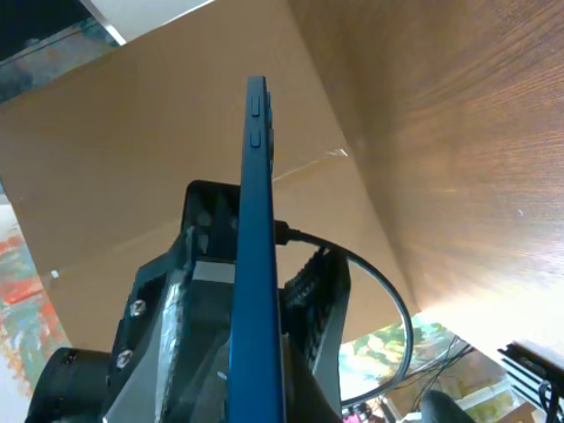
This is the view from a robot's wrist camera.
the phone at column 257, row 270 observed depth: 3.2 in.
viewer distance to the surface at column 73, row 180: 33.3 in.
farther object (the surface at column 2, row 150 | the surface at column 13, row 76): The surface at column 13, row 76.
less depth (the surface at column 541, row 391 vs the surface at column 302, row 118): The surface at column 541, row 391.
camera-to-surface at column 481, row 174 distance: 16.3 in.
